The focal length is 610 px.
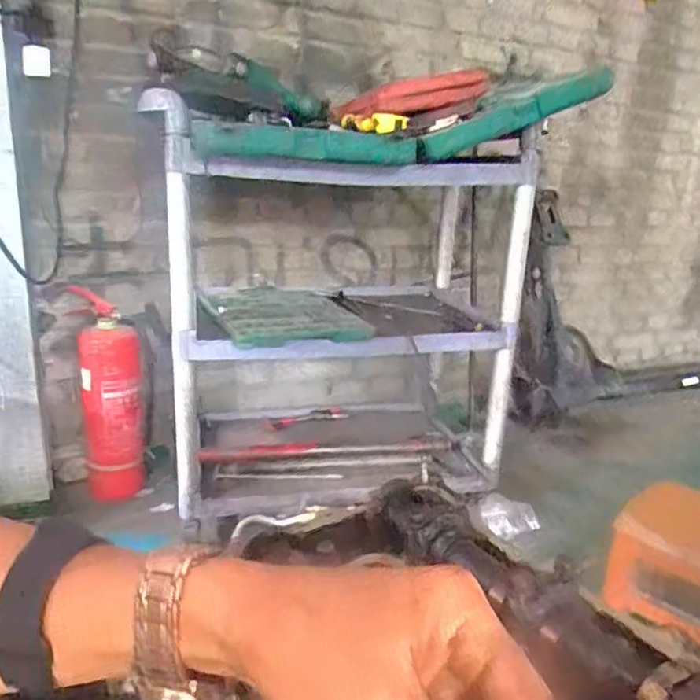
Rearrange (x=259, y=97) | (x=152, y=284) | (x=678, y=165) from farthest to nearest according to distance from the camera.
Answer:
1. (x=678, y=165)
2. (x=152, y=284)
3. (x=259, y=97)

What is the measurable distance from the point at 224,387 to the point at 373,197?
65.4 cm

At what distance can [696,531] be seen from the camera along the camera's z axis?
99.4 cm

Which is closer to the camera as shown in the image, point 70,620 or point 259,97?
point 70,620

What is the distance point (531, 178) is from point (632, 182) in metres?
1.012

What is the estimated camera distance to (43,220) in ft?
4.483

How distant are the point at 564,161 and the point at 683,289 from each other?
0.640 meters

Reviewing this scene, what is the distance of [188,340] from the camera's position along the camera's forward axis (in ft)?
3.699

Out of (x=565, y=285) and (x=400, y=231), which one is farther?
(x=565, y=285)

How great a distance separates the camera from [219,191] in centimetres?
135.5

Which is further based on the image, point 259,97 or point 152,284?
point 152,284

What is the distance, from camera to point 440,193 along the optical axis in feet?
5.477

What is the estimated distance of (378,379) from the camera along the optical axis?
1.787 metres

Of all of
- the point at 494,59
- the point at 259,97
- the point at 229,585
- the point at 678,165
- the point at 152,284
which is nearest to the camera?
the point at 229,585

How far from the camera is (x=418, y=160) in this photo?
110.7 centimetres

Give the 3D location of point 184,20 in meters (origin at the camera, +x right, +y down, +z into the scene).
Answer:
(-0.405, -0.806, 1.490)

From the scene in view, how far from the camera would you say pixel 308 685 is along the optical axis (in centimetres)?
20.1

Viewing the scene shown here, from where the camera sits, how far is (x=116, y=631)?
9.56 inches

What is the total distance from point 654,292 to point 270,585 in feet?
7.238

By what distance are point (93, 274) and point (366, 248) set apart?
0.717 meters

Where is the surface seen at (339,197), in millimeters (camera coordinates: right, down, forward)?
(-27, -387, 1542)

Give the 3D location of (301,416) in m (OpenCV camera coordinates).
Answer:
(-0.128, 0.177, 1.619)

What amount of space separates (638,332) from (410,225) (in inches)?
39.12
